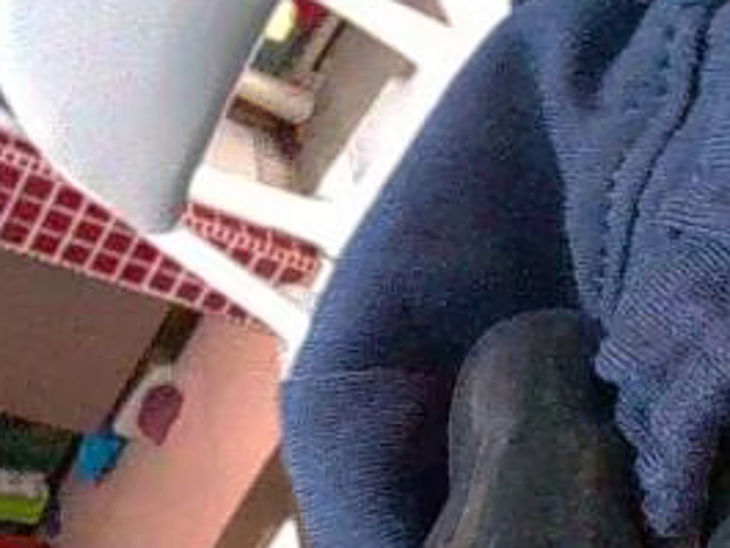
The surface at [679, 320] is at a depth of 65 mm.
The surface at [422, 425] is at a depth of 98 mm.
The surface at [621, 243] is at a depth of 77 mm.
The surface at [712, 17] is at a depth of 84 mm.
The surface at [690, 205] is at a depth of 68 mm.
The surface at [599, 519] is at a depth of 60 mm.
